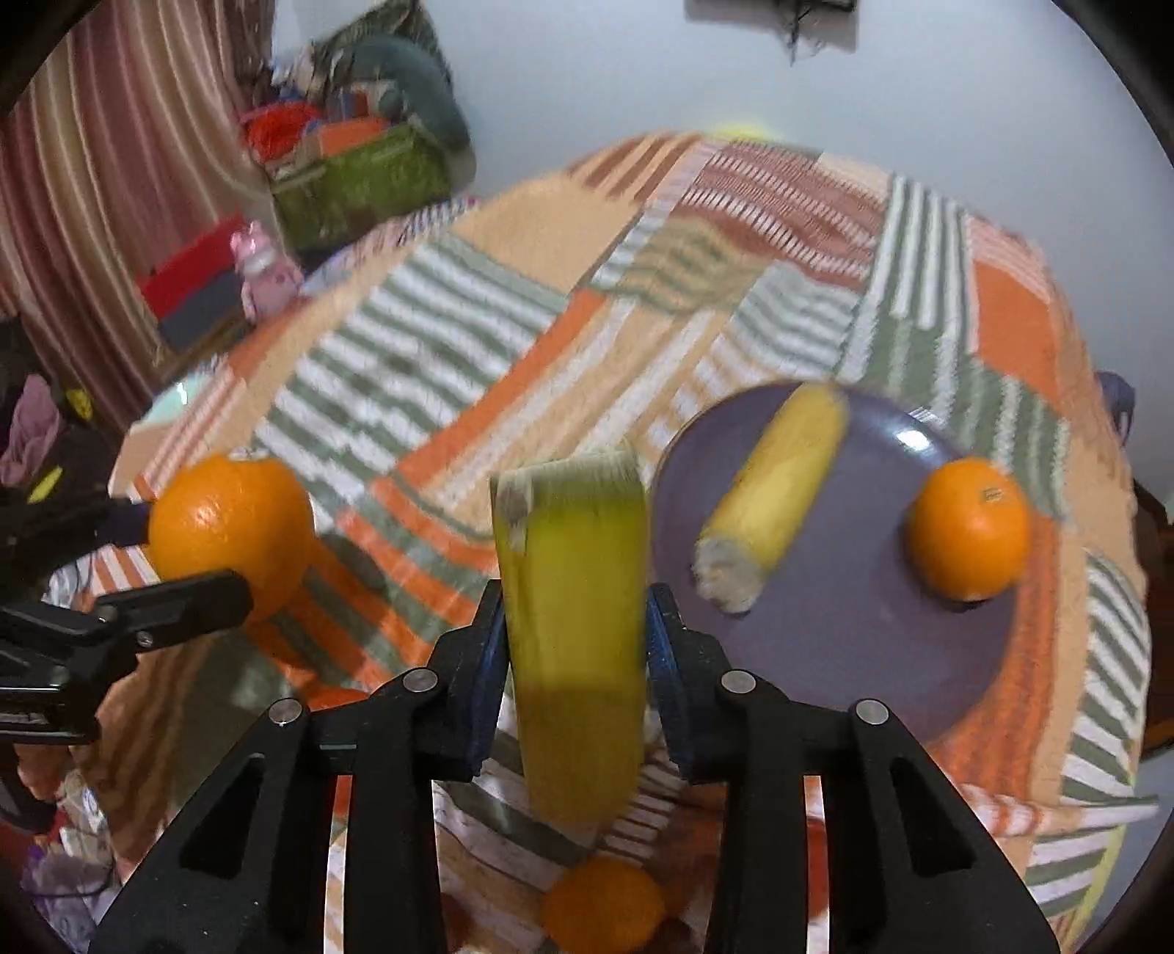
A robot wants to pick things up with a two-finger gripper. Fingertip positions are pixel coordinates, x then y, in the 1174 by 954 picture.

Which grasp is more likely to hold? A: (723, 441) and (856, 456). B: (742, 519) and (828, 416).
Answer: A

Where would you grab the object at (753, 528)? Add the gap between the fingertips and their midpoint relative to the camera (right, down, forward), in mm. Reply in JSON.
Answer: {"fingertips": [[726, 452], [829, 517]], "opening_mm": 56, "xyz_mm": [91, -1, 188]}

